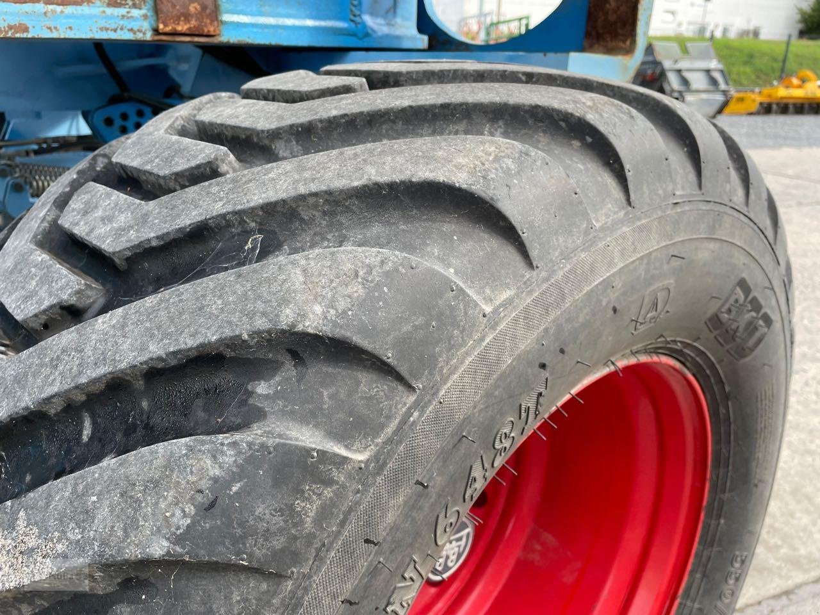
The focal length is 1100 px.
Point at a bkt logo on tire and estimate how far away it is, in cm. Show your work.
Pixel: (740, 321)
Edge pixels: (737, 359), (743, 278)
Span in pixels = sqrt((743 - 737)^2 + (359 - 278)^2) = 81 px
Actual span ≈ 10.5 cm
Distance from the camera = focal length * actual span / span in pixels = 1100 * 10.5 / 81 = 142.6 cm
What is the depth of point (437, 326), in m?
1.09
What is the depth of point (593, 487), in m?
1.60
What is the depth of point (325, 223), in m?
1.13
